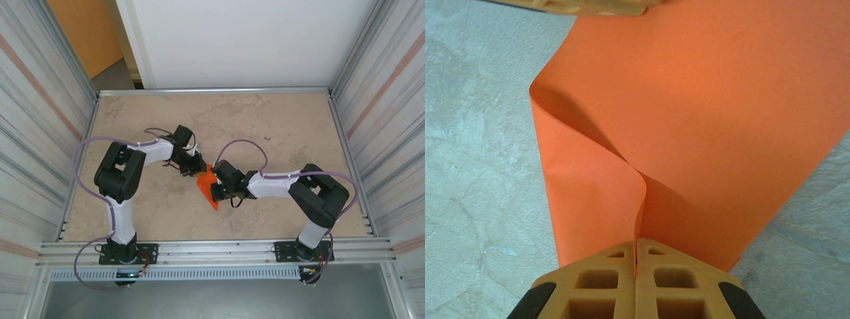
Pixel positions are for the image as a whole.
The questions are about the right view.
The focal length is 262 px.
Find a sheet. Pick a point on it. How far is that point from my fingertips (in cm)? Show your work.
Where the fingertips would meet: at (637, 252), depth ≈ 9.4 cm
Sheet: at (724, 100), depth ≈ 8.0 cm
Forward = object depth - fingertip depth = 8.0 - 9.4 = -1.4 cm
Right of the fingertips ≈ 2.6 cm
Down from the fingertips ≈ -5.2 cm
Straight-line distance = √(forward² + right² + down²) = √((-1.4)² + 2.6² + (-5.2)²) = 6.0 cm
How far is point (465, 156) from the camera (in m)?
0.130
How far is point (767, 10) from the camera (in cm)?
7.5
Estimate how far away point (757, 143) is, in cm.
7.7
